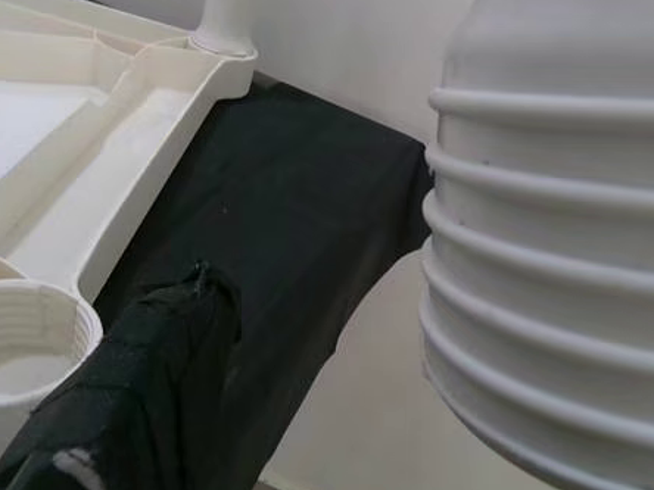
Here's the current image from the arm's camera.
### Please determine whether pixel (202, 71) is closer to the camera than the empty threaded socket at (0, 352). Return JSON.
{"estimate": false}

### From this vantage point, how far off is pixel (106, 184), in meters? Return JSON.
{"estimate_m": 0.361}

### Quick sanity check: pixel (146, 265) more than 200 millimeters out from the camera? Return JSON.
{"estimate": true}

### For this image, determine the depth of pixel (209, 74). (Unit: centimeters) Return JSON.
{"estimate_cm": 48.1}

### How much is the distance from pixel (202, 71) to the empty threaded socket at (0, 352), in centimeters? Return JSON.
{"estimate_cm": 30.9}

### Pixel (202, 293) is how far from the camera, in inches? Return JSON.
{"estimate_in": 3.5}

